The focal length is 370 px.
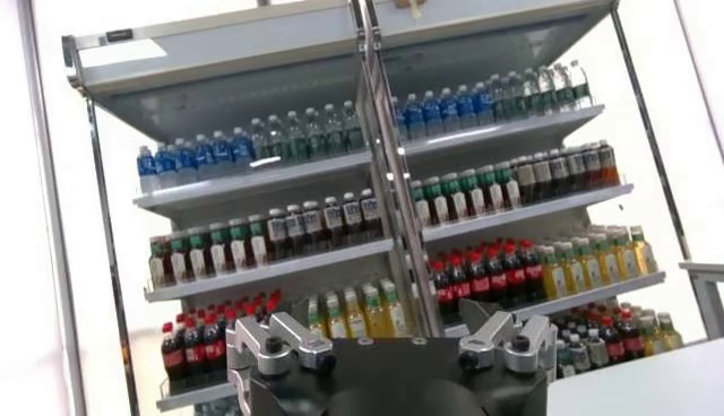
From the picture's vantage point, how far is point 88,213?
1879 millimetres

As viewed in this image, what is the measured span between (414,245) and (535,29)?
38.94 inches

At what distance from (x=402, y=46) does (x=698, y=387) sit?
1.243 m

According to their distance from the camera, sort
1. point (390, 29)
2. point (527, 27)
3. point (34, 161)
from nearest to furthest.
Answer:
point (390, 29) → point (527, 27) → point (34, 161)

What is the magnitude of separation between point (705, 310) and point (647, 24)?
5.729 feet

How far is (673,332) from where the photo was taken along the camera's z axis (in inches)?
53.74

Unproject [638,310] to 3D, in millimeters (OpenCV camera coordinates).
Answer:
(1066, 371, 1426)

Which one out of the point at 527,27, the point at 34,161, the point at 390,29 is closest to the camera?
the point at 390,29

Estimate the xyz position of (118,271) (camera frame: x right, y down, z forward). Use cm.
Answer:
(-77.0, 18.2, 116.9)

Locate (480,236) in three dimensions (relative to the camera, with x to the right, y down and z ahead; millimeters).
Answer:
(528, 102, 1670)

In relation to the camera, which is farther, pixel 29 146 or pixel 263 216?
pixel 29 146

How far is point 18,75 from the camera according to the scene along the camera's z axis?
191.0cm

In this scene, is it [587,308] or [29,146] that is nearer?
[587,308]

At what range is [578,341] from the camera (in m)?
1.334

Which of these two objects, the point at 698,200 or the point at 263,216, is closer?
the point at 263,216

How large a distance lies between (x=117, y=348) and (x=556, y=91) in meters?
2.318

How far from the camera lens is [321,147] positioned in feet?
4.657

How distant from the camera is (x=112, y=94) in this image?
1.270 m

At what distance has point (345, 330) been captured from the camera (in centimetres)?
130.3

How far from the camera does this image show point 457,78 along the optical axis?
5.613 feet

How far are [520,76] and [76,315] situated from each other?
2.344m

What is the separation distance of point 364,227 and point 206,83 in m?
0.765

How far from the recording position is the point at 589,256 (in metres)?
1.391
